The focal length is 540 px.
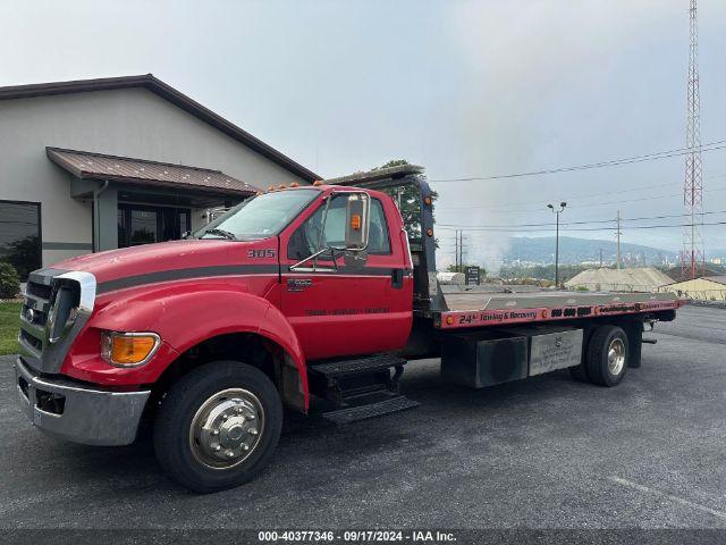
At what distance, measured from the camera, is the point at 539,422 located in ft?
18.8

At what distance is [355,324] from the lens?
4934 mm

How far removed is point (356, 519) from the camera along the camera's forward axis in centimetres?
350

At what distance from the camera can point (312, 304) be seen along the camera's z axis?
15.1ft

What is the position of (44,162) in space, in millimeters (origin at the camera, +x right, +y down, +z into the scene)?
(-8439, -2903, 14398)

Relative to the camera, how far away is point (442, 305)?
5.66 meters

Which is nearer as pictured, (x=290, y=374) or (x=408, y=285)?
(x=290, y=374)

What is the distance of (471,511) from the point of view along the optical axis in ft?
12.0

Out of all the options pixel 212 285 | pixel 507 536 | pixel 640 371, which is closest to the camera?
pixel 507 536

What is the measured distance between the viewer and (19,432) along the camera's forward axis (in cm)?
508

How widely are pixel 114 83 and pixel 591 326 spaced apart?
47.3ft

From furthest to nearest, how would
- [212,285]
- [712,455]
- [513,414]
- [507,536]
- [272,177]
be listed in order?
1. [272,177]
2. [513,414]
3. [712,455]
4. [212,285]
5. [507,536]

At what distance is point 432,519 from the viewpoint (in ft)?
11.6

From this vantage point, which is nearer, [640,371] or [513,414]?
[513,414]

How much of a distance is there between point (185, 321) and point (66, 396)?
2.84 ft

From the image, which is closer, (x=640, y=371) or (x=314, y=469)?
(x=314, y=469)

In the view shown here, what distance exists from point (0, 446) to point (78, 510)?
1704 mm

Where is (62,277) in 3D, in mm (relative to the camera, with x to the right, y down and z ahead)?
(-2075, 35, 3754)

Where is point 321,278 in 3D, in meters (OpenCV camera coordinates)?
(-0.35, 0.05, 4.64)

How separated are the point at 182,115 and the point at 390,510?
16.3 metres

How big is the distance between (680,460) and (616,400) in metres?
2.15

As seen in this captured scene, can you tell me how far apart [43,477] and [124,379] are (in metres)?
1.35

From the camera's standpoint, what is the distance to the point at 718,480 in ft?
13.9
